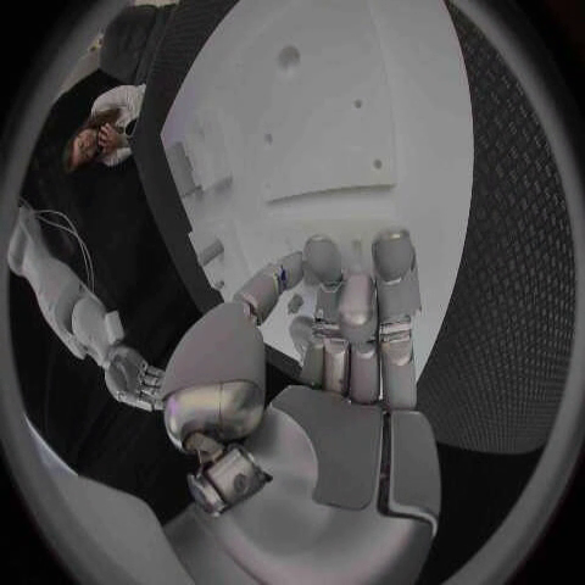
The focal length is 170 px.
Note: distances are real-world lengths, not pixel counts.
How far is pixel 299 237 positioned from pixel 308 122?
75mm

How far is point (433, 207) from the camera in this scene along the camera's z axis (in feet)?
0.259

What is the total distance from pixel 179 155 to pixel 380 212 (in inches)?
9.09

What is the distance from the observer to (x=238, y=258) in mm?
215

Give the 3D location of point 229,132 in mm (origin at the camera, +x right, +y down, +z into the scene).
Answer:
(-64, -124, 126)

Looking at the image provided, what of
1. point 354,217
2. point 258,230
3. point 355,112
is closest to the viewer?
point 355,112

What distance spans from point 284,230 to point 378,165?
0.094 meters

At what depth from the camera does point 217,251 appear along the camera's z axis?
8.15 inches

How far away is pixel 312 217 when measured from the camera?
0.130 metres

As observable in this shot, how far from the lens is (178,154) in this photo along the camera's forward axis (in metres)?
0.152

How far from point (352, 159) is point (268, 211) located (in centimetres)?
9.0

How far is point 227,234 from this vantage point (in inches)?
7.84

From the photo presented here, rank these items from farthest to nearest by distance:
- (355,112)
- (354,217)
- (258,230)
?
(258,230), (354,217), (355,112)

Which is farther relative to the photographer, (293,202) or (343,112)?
(293,202)

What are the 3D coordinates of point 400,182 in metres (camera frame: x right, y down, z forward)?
(0.066, -0.055, 0.084)

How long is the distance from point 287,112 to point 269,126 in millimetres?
18

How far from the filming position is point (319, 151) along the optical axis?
0.097 metres

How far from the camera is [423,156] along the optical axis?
6.8 centimetres

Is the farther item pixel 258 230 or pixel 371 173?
pixel 258 230

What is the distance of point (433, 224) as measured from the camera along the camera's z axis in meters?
0.084

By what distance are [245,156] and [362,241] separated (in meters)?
0.120

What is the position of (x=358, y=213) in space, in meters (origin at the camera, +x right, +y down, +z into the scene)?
(0.045, -0.045, 0.110)

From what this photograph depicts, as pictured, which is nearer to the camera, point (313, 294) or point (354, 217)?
point (354, 217)
